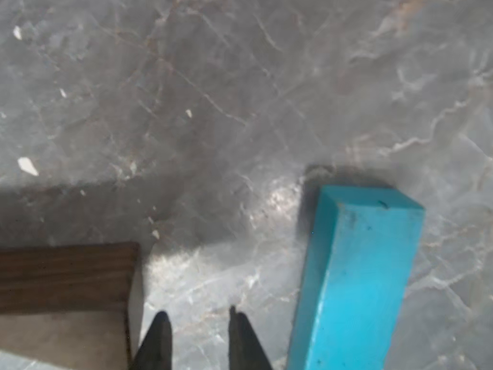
- What planar move lines the claw up with the brown wedge at pixel (x=30, y=293), no forward motion (cm)?
- The move is 4.9 centimeters left and 1.3 centimeters up.
- how much do we shift the wrist sideways to center the fingers on the light-blue bar at pixel (x=354, y=303)
[cm]
- I'd say 4.9 centimeters right.
- How far ahead along the tool axis is the light-blue bar at pixel (x=354, y=303) from the TCP (cm)?
- 1.2 centimeters in the pointing direction.
- camera to the brown wedge at pixel (x=30, y=293) distance pls
[cm]
- Roughly 9.0 centimeters from the viewpoint.
